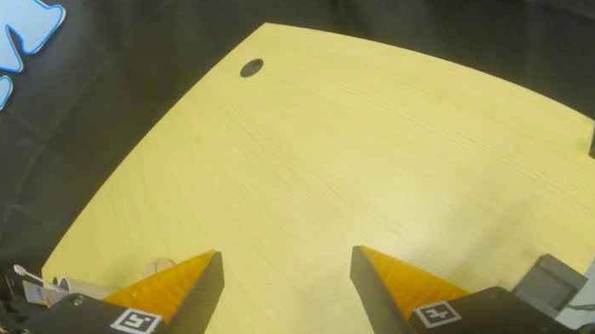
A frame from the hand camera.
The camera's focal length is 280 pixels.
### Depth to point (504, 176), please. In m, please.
0.218m

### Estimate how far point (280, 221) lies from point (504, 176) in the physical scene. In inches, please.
10.2in

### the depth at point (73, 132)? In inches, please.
22.2in

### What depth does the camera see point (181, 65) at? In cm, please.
66.2cm

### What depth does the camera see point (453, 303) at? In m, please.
0.080m

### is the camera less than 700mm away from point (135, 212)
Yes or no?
Yes

